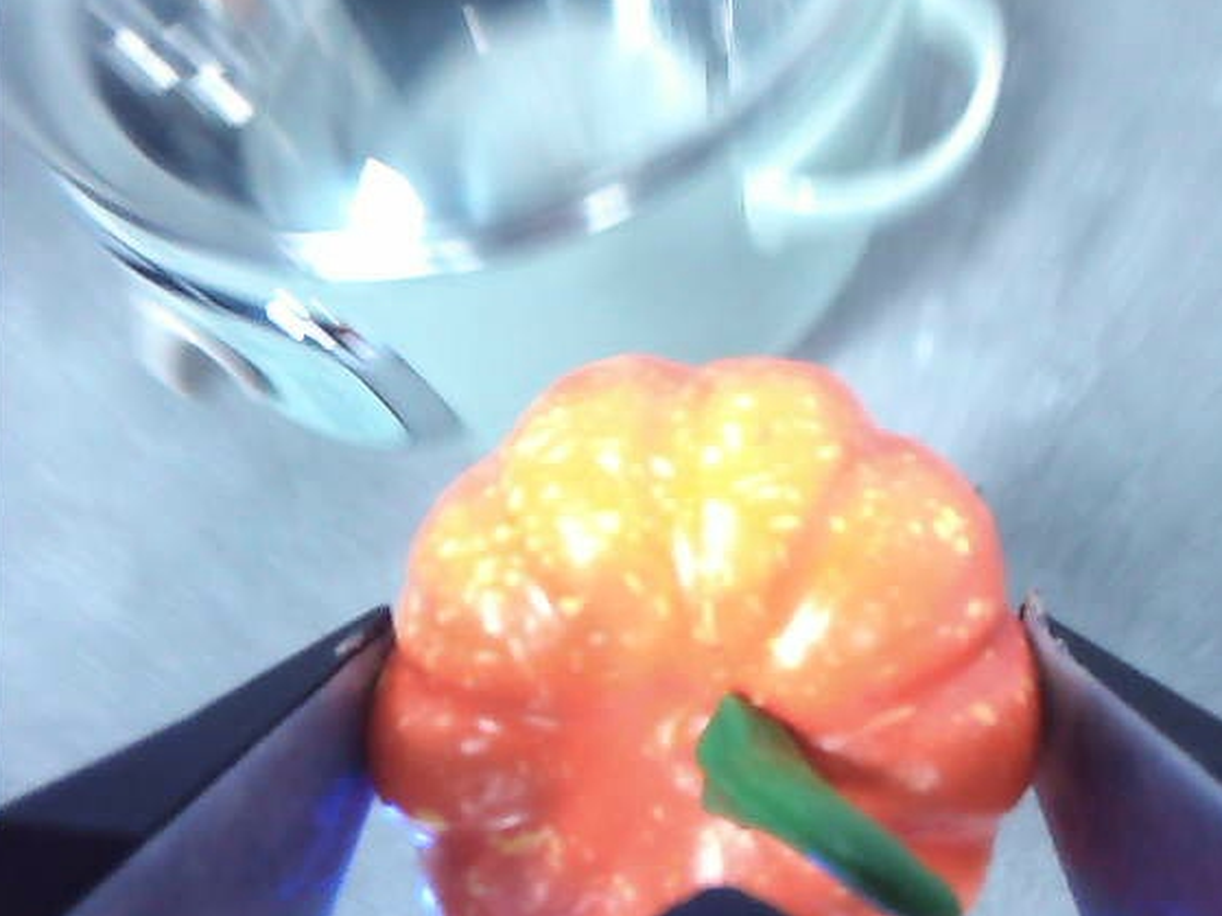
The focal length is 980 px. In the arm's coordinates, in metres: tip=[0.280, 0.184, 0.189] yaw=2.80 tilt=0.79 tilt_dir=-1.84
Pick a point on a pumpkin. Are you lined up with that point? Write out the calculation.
Pumpkin: at (700, 654)
Spot straight below the gripper: (705, 633)
Error right in the image ≈ 0.001 m
Error up in the image ≈ -0.009 m
Image right, in the arm's axes = (cos(yaw), sin(yaw)) = (cos(2.80), sin(2.80)) = (-0.942, 0.335)
Image up, in the arm's axes = (-sin(yaw), cos(yaw)) = (-0.335, -0.942)
Move = error right × image right + error up × image up = 0.001 × (-0.942, 0.335) + (-0.009) × (-0.335, -0.942) = (0.002, 0.009) m
Target = tip + move = (0.280, 0.184) + (0.002, 0.009) = (0.282, 0.193) m
Length of the move = √(0.002² + 0.009²) = 0.009 m
Lined up (within 0.02 m)? 0.009 < 0.02, so yes
